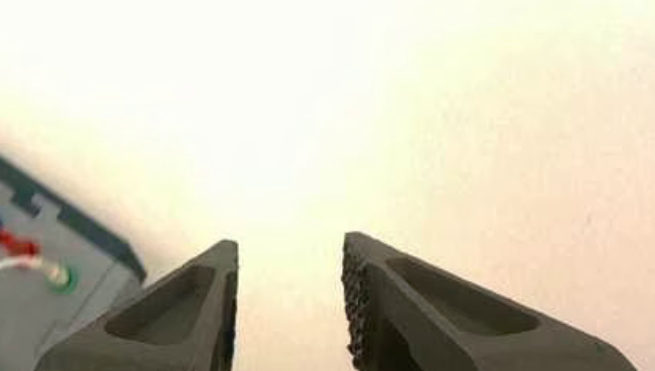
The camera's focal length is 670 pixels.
Relative to the point at [259, 318], how far back does the point at [530, 128] sit? Round it. approximately 0.06 m
Relative to the point at [442, 285], how far back does the point at [84, 47] sit? Round it. approximately 0.32 m
What is the distance between the camera and the point at [589, 0]? Round it. approximately 0.49 m
The point at [446, 168] — depth? Round it. approximately 0.44 m
What's the camera's distance to the point at [426, 194]? Round it. approximately 0.43 m
